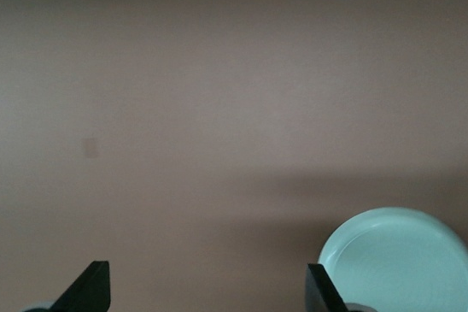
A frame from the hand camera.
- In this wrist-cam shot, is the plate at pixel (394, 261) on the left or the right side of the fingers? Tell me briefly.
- Right, judging by the image.
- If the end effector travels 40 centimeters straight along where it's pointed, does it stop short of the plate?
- No.
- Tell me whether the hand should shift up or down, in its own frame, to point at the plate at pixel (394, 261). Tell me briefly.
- You'd move down.
